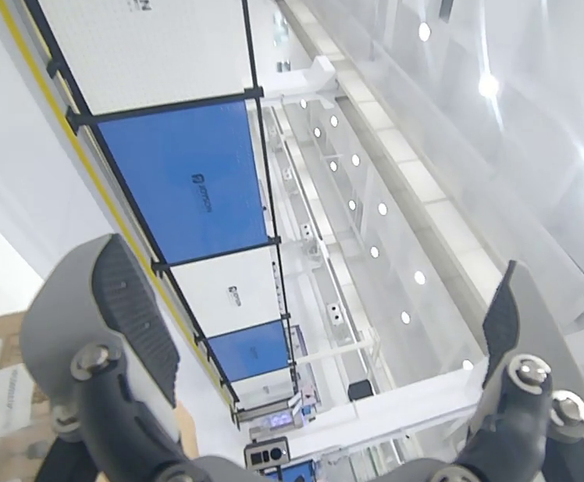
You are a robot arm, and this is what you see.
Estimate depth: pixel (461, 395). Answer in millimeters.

Depth: 4573 millimeters.

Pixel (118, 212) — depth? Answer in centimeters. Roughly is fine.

About 275 centimeters.

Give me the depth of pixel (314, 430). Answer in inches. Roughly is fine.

That's 195 inches.

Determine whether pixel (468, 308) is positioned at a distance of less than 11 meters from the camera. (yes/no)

Yes

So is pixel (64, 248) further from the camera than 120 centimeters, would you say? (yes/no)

Yes

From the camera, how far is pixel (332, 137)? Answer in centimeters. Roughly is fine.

Roughly 696 centimeters.

